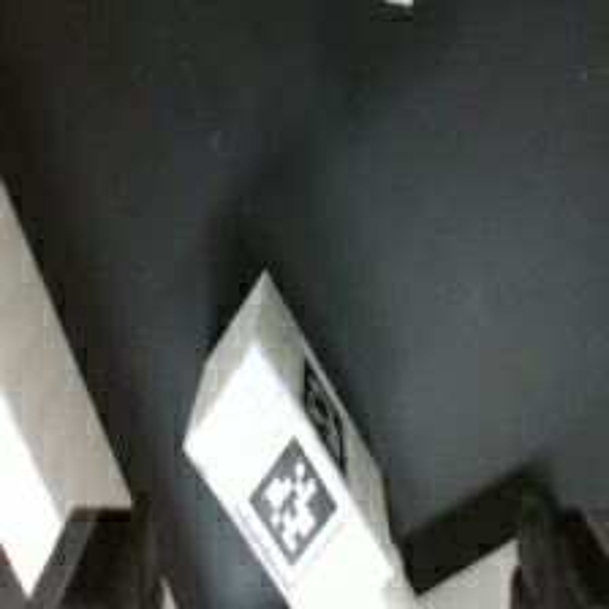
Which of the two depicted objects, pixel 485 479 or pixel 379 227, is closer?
pixel 379 227

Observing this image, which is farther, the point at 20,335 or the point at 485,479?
the point at 485,479

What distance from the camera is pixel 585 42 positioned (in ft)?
0.42

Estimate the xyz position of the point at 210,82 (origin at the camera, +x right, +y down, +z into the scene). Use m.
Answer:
(-0.030, -0.037, 0.131)

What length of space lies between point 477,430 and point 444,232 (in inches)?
1.84

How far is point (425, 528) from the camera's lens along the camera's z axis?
169 millimetres

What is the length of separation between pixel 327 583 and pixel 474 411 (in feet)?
0.21

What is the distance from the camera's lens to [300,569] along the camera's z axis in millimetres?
135

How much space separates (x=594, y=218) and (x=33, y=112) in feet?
0.59

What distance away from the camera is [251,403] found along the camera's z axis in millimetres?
122

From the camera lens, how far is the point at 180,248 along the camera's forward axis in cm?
14.2

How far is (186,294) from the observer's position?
146 millimetres

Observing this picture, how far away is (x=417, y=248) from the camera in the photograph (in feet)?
0.47

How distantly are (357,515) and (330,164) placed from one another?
6.2 cm

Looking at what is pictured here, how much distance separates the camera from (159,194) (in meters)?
0.14

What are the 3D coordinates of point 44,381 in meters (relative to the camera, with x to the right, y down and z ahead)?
(-0.084, 0.015, 0.137)

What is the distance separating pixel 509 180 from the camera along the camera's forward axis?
5.45 inches

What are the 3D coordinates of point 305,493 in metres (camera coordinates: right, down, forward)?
(-0.001, 0.033, 0.129)

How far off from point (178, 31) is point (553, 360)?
14.0cm

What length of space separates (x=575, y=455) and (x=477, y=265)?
61 millimetres

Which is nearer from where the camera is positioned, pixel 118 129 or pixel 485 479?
pixel 118 129
